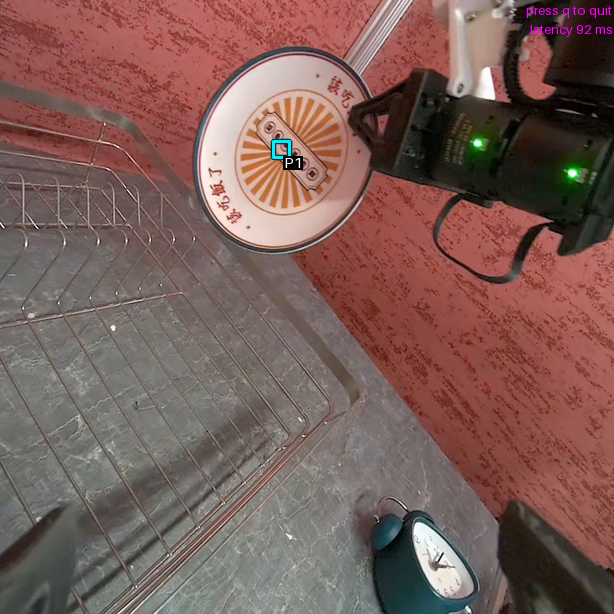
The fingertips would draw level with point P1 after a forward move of 35.5 cm.
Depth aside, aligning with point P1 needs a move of 0.1 cm left and 1.3 cm up.
